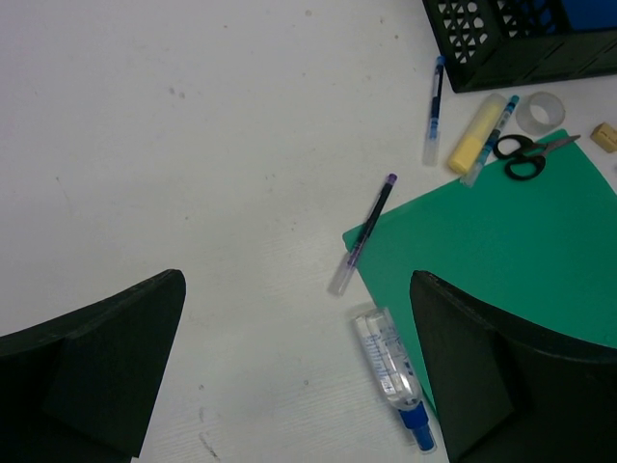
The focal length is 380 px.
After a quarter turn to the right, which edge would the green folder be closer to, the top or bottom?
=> bottom
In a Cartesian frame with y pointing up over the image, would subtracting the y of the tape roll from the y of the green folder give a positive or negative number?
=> negative
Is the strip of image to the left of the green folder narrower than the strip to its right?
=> no
